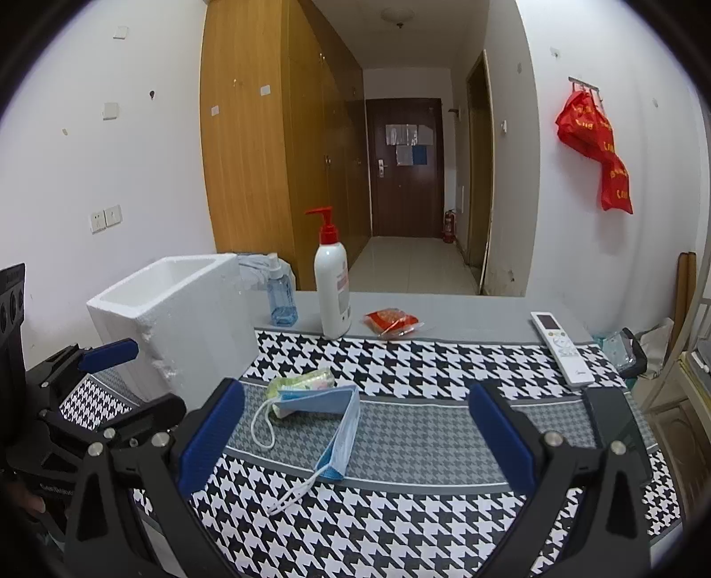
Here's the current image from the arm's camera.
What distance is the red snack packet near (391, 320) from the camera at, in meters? 0.427 m
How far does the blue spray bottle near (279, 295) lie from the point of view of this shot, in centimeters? 45.5 cm
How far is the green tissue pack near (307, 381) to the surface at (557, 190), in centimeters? 134.3 cm
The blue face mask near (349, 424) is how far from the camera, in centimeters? 24.3 cm
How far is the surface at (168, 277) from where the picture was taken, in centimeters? 37.0 cm
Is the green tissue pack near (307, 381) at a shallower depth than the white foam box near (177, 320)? nope
